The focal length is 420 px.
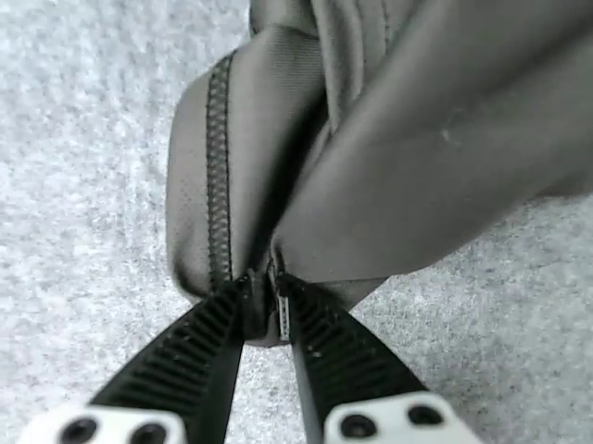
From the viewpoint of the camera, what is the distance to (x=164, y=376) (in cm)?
8.8

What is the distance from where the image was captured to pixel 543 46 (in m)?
0.11

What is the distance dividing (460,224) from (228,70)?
3.26 inches

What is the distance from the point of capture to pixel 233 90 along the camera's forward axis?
12.0cm

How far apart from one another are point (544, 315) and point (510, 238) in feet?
0.11

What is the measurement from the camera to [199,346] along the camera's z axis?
98 mm

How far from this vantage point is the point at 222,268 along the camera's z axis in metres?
0.14

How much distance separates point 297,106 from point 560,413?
0.16 metres

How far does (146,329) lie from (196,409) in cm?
8.8

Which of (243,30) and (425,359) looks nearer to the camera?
(243,30)

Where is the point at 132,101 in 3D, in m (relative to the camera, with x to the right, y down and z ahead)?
(-0.048, -0.036, 0.132)

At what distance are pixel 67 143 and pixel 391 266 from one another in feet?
0.37

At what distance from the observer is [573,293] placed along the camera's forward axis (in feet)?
0.49

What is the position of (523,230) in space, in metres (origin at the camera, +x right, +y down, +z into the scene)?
(0.079, 0.005, 0.141)

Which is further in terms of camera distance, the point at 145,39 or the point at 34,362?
the point at 34,362

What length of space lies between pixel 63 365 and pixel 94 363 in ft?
0.04

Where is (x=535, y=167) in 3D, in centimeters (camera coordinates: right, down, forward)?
(7.1, -1.4, 12.1)

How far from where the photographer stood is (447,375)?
0.16 meters

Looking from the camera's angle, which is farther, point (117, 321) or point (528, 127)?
point (117, 321)

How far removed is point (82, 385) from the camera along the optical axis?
0.17 metres

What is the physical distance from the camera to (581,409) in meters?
0.17
